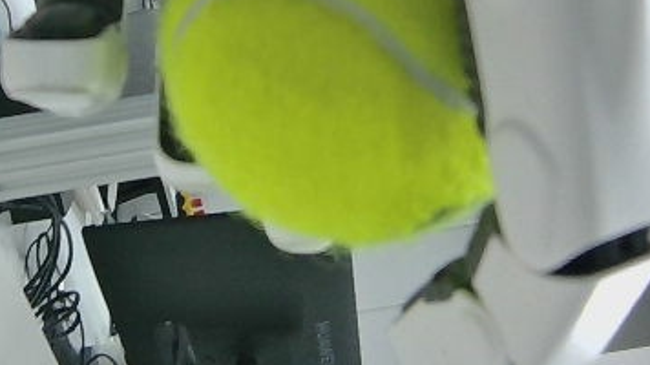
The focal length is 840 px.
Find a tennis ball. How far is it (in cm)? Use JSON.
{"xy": [329, 61], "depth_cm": 9.8}
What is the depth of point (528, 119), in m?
0.08
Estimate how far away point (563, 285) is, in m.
0.09
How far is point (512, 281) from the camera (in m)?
0.09
